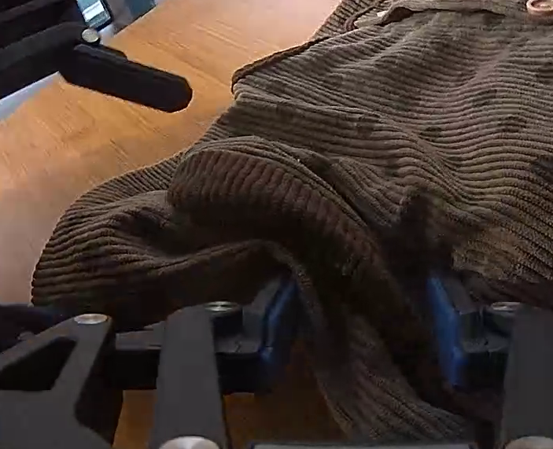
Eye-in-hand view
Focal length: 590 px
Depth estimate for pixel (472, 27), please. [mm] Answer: 193 mm.
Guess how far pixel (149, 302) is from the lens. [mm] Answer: 146 mm.
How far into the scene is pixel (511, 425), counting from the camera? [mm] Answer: 62 mm.
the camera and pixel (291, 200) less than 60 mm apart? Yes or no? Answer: No.
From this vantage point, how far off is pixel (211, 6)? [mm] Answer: 384 mm.
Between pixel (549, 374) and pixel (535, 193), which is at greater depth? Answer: Pixel (535, 193).
